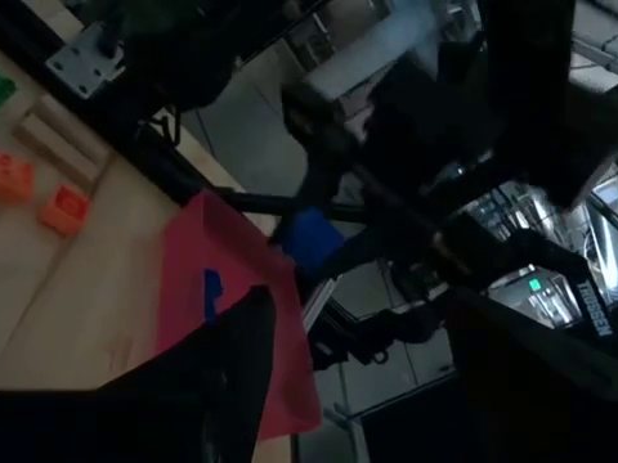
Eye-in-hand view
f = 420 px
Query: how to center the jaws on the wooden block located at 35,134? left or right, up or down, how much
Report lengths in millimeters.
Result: 280 millimetres left; 13 millimetres up
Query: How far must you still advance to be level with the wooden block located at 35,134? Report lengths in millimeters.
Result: around 293 millimetres
